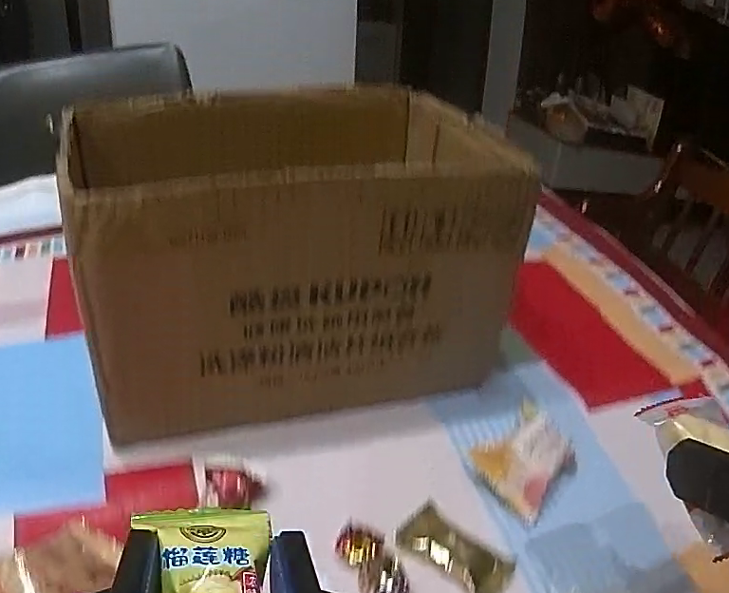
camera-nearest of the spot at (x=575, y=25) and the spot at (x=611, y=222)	spot at (x=611, y=222)
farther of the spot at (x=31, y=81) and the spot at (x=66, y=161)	spot at (x=31, y=81)
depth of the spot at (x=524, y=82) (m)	2.490
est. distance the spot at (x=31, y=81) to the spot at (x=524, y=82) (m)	2.215
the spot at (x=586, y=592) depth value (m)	0.253
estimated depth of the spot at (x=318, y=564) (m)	0.247
